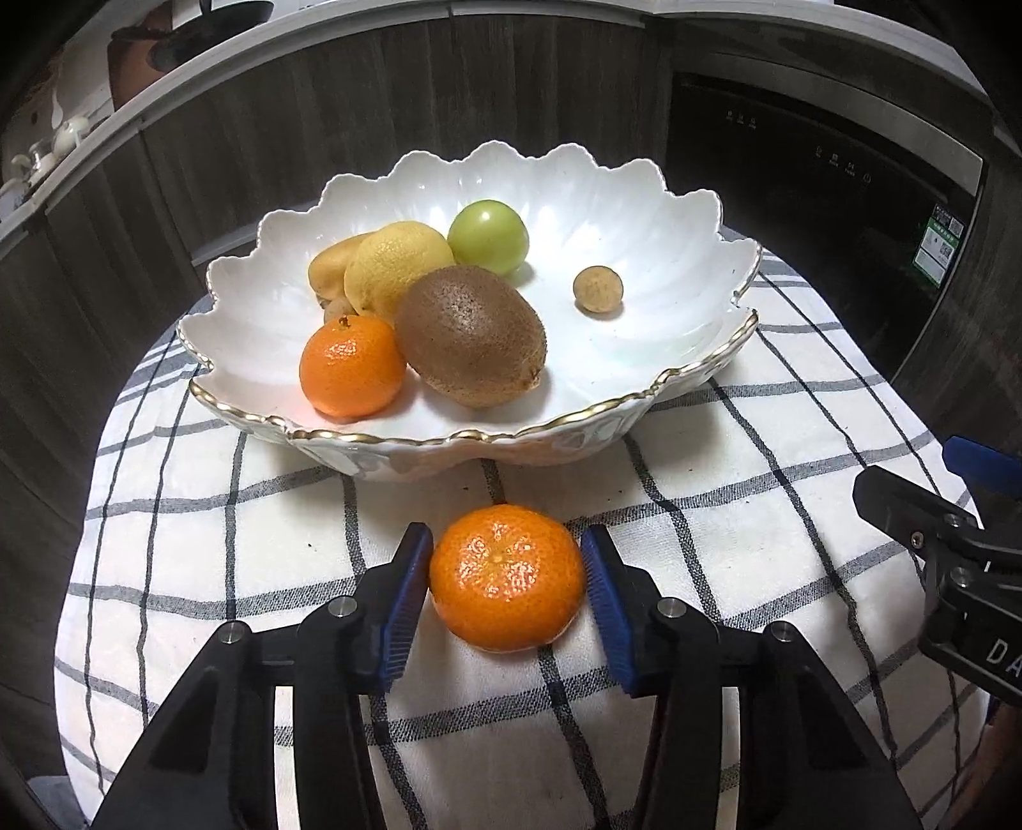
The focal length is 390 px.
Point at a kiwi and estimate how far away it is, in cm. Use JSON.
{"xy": [470, 335], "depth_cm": 13.2}
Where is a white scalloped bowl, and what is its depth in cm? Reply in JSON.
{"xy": [683, 324], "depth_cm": 16.5}
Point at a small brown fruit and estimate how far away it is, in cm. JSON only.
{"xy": [598, 289], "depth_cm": 18.7}
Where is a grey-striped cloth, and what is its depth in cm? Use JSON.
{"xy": [725, 494], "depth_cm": 14.2}
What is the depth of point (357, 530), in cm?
14.1
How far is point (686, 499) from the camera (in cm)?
14.2
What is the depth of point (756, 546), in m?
0.126
